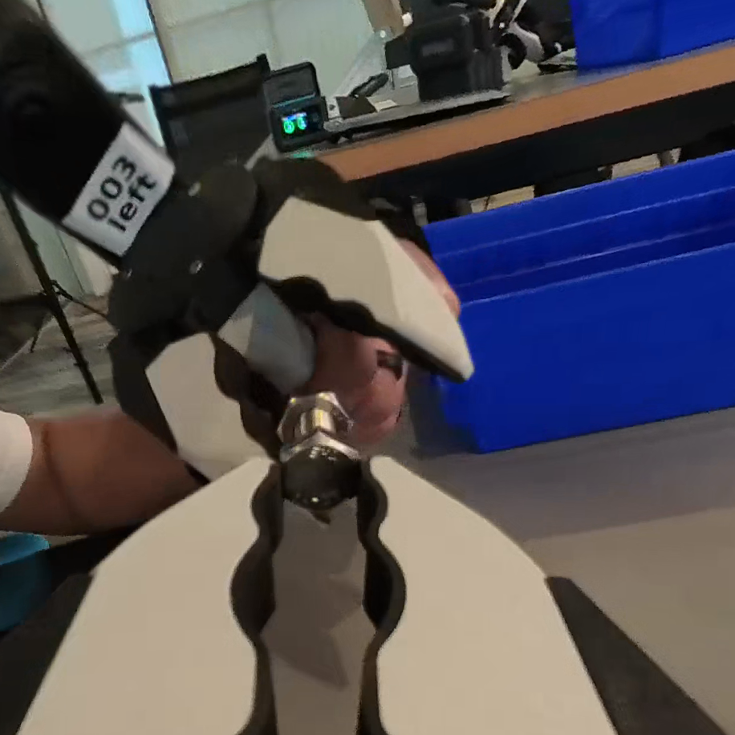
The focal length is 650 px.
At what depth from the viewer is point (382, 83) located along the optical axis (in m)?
1.285

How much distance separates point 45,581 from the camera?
0.442m

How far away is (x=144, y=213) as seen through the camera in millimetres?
257

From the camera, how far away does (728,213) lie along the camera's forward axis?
56.9 cm

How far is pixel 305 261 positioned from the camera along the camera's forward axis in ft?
0.670

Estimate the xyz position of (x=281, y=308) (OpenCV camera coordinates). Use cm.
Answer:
(-3.2, -1.8, 24.1)

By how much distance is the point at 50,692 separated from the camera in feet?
0.217

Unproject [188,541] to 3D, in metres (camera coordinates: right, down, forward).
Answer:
(-0.028, 0.027, 0.095)

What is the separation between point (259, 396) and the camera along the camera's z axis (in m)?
0.235

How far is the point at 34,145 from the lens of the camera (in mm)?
212

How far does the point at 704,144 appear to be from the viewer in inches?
49.98
